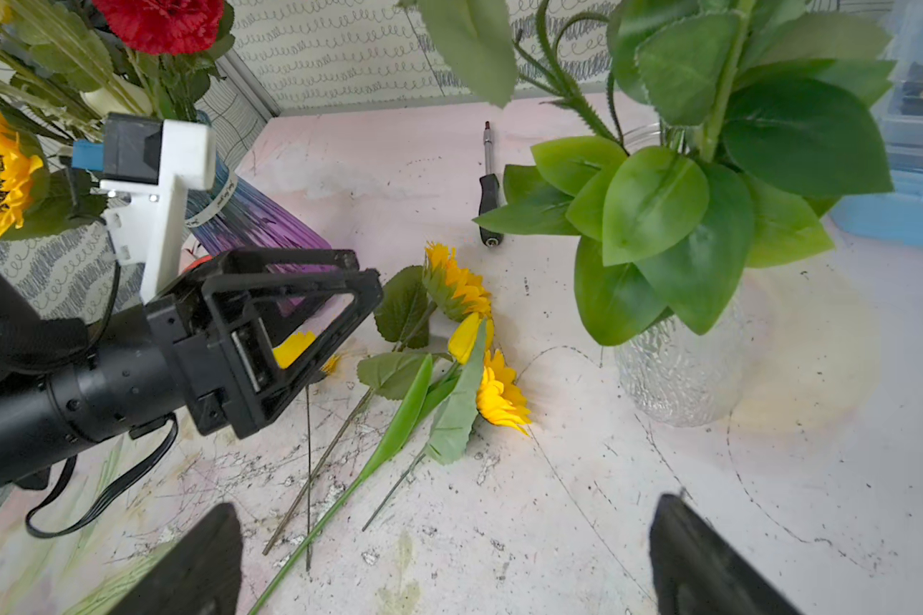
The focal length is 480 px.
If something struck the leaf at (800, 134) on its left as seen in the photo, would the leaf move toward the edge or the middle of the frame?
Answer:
the edge
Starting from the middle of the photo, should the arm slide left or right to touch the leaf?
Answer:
right
